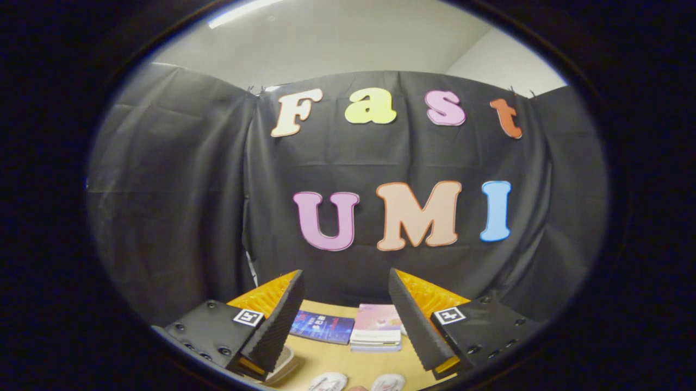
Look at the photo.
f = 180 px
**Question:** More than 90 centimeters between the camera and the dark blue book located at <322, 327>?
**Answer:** no

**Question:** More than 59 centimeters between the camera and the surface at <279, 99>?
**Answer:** yes

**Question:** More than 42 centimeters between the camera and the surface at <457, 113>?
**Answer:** yes

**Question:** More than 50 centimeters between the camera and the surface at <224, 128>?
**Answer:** yes

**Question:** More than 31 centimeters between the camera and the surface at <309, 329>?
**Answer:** yes

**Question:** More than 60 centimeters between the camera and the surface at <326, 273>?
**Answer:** yes

